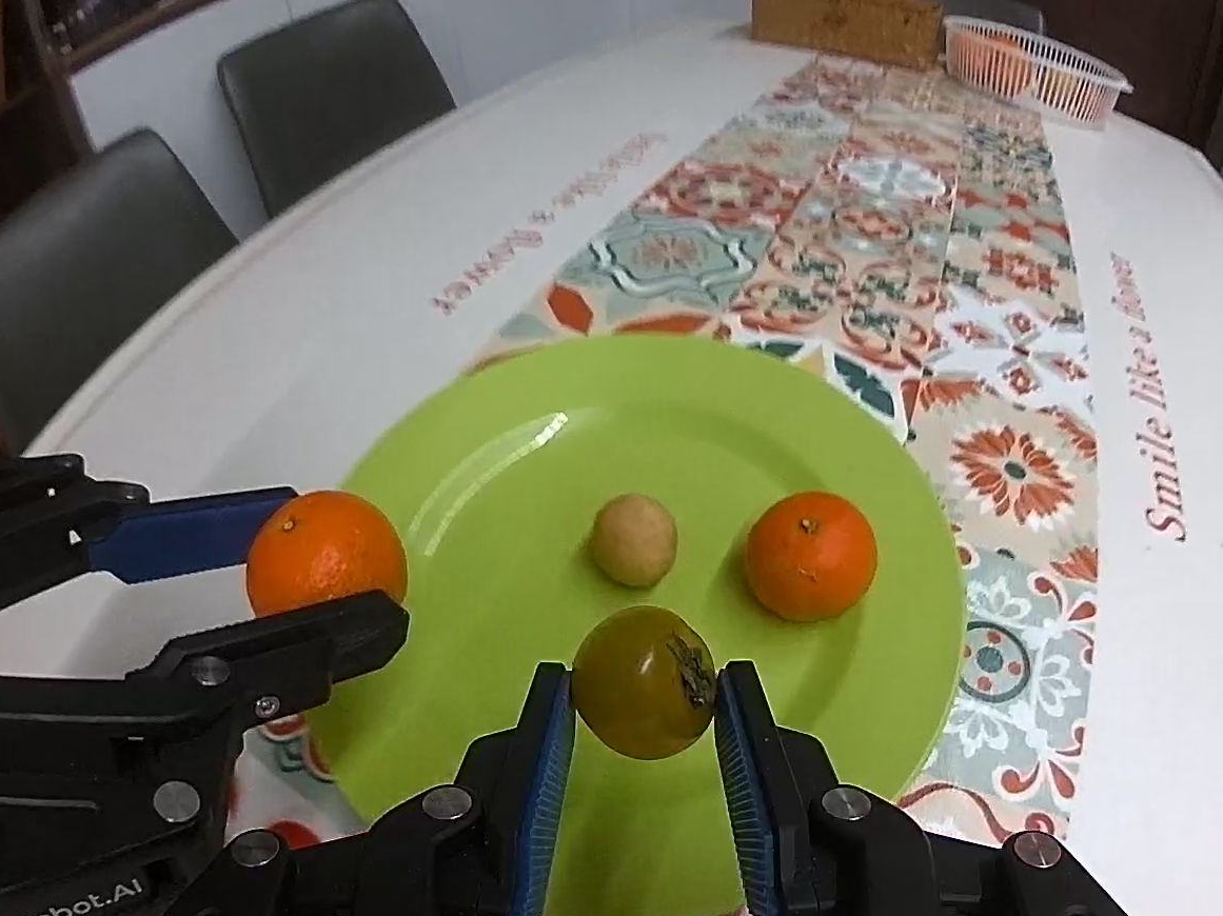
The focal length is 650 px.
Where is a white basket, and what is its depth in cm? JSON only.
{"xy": [1031, 62], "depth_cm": 54.7}
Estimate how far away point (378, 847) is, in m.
0.07
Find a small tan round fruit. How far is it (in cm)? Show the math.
Position in the image: (633, 538)
Edges: (620, 585), (649, 496)
Size in pixels = sqrt((649 - 620)^2 + (585 - 496)^2) = 94 px
True size ≈ 3.0 cm
Distance = focal length * true size / size in pixels = 650 * 3.0 / 94 = 20.7 cm
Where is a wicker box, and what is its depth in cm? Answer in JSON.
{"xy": [844, 20], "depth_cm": 64.5}
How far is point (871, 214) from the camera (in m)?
0.38
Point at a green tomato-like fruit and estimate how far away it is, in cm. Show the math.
Position in the image: (647, 696)
Edges: (601, 621), (690, 747)
Size in pixels = sqrt((690 - 601)^2 + (747 - 621)^2) = 154 px
True size ≈ 2.9 cm
Distance = focal length * true size / size in pixels = 650 * 2.9 / 154 = 12.2 cm
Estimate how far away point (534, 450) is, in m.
0.25
